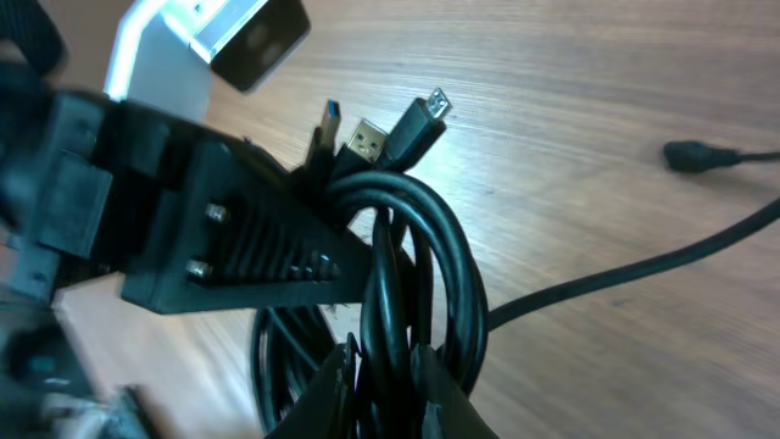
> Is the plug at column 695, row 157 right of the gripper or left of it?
right
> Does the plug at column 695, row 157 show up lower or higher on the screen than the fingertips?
higher
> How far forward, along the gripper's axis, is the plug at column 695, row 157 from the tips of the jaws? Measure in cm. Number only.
18.3
